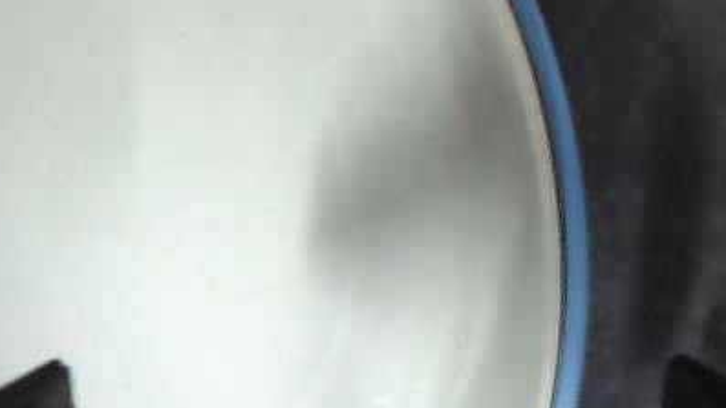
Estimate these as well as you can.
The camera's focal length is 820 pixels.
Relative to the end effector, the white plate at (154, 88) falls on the left.
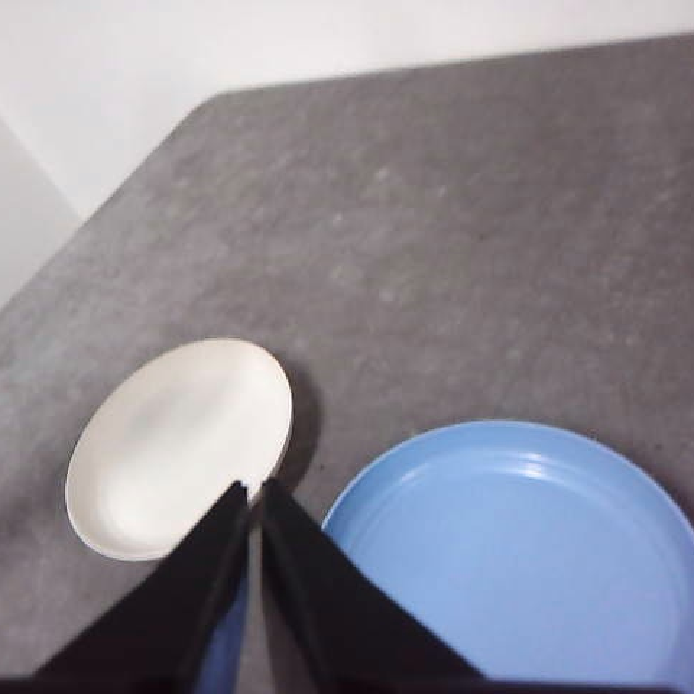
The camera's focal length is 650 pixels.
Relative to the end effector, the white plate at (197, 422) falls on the left.
